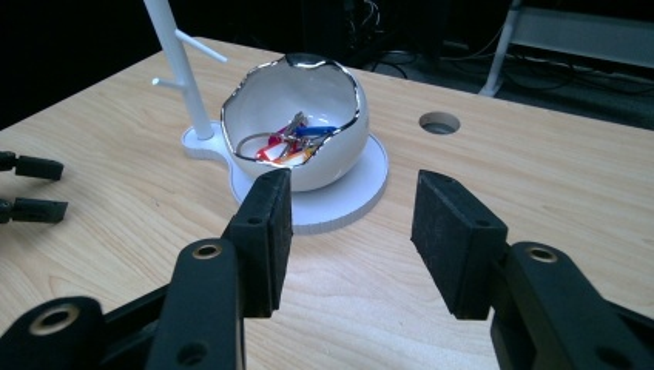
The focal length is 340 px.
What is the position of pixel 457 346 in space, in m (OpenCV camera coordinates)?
(0.092, 0.113, 0.233)

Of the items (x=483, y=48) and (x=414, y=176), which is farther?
(x=483, y=48)

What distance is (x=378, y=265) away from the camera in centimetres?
28.2

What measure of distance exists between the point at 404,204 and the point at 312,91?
151 millimetres

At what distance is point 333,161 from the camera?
280mm

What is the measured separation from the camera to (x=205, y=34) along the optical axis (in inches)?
56.91

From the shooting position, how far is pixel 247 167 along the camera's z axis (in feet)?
0.96

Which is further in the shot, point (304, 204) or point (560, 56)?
point (560, 56)

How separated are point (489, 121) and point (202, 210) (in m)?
0.35

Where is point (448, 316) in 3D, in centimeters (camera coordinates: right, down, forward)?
(9.0, 9.8, 24.7)

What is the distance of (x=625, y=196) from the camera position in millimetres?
313

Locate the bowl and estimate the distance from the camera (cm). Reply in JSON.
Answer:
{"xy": [298, 128], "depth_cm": 35.7}

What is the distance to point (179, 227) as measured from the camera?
33.0 cm

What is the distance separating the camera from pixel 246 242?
0.07 meters

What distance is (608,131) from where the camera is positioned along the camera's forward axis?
37.9 cm

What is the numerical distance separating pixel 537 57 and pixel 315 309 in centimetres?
204.0

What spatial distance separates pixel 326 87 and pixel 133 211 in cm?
23.9

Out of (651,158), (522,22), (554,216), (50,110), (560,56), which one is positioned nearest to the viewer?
(554,216)
